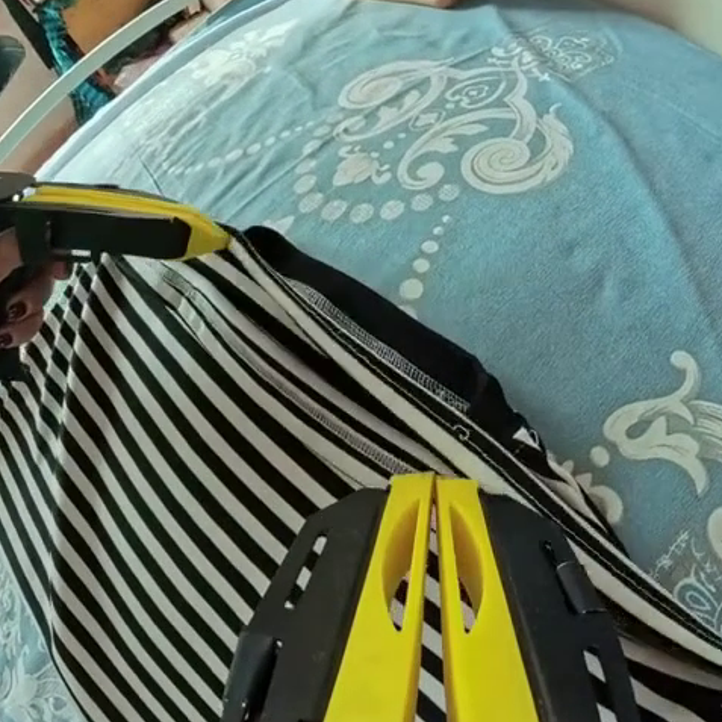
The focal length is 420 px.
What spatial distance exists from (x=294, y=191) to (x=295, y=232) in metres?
0.06

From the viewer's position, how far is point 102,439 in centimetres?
32.1

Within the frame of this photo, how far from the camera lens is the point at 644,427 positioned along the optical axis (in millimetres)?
215

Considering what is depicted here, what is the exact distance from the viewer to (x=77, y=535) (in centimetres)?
29.2

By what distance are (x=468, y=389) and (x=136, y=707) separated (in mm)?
330

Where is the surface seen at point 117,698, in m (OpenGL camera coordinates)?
(-0.203, -0.233, -0.228)

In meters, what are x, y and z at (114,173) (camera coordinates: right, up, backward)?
(-0.356, 0.289, -0.556)

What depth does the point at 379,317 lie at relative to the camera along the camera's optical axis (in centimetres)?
29.0

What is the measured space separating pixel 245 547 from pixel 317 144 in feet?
1.23

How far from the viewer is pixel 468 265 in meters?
0.30

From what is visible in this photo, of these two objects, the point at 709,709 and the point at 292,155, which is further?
the point at 292,155

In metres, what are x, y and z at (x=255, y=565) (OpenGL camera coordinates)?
(-0.071, -0.123, -0.242)

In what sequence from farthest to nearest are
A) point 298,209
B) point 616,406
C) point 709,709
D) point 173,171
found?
1. point 173,171
2. point 298,209
3. point 616,406
4. point 709,709

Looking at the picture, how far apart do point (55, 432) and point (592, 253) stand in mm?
468

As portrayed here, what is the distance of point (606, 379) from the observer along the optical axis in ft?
0.77

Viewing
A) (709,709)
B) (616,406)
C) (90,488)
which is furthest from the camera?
(90,488)

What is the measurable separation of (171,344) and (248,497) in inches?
5.61

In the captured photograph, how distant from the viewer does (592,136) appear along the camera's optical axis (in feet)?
1.06

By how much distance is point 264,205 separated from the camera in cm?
39.8

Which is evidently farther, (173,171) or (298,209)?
(173,171)

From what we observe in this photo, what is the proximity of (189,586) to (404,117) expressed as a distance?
443mm

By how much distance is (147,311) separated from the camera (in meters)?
0.35

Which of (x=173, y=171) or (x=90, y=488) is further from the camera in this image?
(x=173, y=171)
